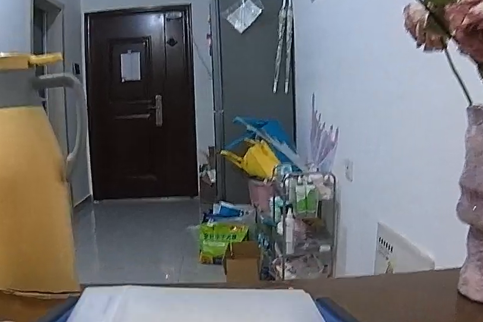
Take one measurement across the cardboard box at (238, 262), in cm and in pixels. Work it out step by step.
Real span ≈ 17.7 cm
Endpoints: (223, 262), (260, 262)
Span in pixels = 260 - 223 = 37 px
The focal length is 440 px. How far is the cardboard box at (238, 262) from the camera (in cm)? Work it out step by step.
Depth = focal length * real span / span in pixels = 440 * 17.7 / 37 = 210.5 cm
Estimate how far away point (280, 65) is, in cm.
285.1
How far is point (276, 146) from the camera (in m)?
2.517
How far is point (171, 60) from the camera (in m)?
4.453
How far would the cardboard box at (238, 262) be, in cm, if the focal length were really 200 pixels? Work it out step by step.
Depth = focal length * real span / span in pixels = 200 * 17.7 / 37 = 95.7 cm
